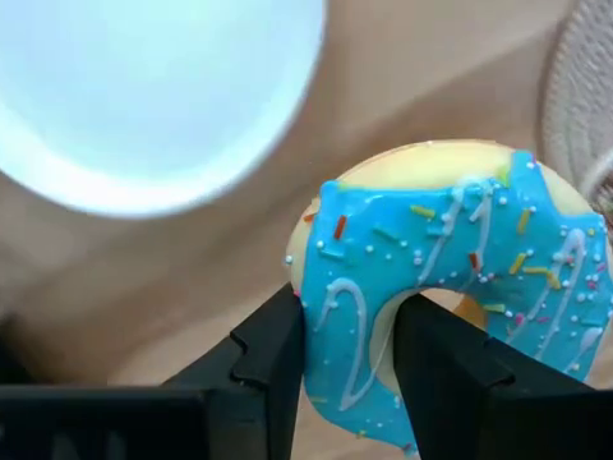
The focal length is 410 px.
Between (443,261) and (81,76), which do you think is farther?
(81,76)

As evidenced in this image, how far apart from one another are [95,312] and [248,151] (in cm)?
15.7

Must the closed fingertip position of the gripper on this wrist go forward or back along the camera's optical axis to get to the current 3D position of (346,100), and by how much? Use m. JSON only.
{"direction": "forward", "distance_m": 0.109}

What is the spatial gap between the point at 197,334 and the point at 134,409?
0.249 meters

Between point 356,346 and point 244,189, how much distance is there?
163mm

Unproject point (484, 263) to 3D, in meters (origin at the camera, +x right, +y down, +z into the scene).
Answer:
(0.037, 0.007, 0.085)

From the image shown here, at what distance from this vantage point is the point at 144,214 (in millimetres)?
226

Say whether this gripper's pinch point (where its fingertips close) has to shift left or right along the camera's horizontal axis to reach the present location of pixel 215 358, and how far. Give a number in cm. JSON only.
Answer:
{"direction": "left", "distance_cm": 2.7}

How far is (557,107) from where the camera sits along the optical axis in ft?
0.661

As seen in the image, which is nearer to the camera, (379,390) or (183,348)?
(379,390)

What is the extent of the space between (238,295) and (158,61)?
0.140 metres

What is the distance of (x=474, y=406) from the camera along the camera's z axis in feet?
0.201

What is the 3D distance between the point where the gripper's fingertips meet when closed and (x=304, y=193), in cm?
13.3

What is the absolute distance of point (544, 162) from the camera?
211mm

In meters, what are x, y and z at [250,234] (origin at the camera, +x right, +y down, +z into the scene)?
(-0.033, 0.003, 0.247)

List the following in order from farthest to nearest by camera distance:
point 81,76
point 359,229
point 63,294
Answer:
point 63,294 > point 81,76 > point 359,229

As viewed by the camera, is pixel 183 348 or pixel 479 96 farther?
pixel 183 348

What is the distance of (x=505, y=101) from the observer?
0.681ft

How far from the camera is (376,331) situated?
90 millimetres

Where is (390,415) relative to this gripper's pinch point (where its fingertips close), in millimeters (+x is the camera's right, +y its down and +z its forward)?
(8, 24, -12)

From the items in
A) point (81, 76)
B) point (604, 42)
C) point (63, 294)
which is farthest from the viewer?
point (63, 294)

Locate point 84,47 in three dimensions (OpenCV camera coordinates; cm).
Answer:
(-11.6, -9.6, 21.8)

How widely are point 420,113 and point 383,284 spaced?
0.155 meters

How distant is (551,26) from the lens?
0.193m

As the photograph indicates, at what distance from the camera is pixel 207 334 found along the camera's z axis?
270 mm

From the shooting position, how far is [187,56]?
0.215 m

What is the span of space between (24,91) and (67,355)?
17.3 centimetres
